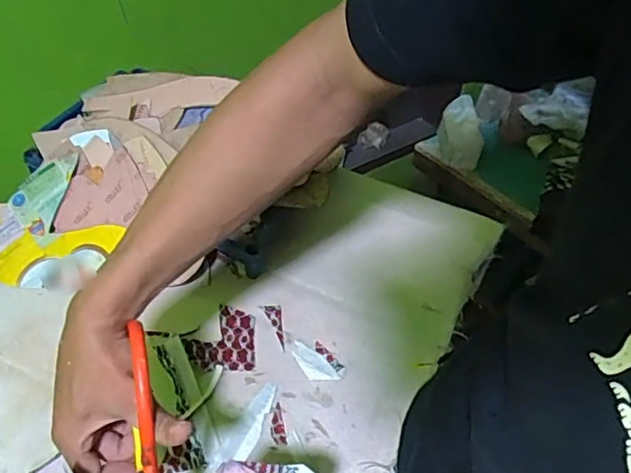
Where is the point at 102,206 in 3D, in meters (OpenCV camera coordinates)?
(-0.268, -0.038, 0.687)

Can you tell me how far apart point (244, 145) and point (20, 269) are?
17.43 inches

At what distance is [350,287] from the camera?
738 millimetres

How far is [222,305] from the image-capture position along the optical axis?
0.693 metres

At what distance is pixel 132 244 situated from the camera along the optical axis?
38.9 cm

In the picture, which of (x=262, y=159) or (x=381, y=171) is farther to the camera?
(x=381, y=171)

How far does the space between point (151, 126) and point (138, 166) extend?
0.178 ft

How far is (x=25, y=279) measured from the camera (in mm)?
666

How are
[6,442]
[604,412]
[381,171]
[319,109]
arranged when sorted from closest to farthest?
[604,412]
[319,109]
[6,442]
[381,171]

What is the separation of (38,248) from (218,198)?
1.310 feet

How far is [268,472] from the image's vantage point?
0.396 metres

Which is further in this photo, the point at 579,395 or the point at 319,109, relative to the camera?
the point at 319,109

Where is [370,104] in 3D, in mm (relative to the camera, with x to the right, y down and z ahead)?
(36, -88, 382)

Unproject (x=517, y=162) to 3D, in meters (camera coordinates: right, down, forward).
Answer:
(0.423, -0.156, 1.238)

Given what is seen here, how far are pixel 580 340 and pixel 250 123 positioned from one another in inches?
9.08

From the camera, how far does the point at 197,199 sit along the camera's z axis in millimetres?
381

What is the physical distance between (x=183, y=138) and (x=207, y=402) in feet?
1.069

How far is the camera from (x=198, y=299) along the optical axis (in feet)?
2.264

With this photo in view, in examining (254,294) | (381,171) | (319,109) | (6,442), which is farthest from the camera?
(381,171)

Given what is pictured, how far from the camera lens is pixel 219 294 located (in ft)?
2.297

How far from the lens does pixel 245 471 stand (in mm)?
388

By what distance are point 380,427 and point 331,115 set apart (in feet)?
1.186
